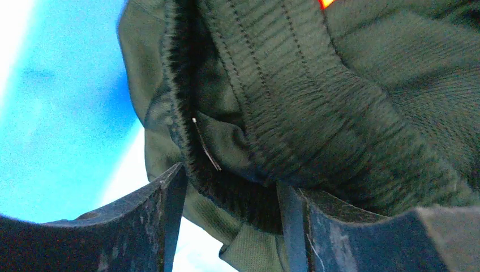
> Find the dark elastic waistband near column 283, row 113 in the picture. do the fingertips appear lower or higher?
lower
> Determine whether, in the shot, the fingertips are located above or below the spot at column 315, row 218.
above
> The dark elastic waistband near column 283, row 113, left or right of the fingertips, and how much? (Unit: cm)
2.4cm to the right
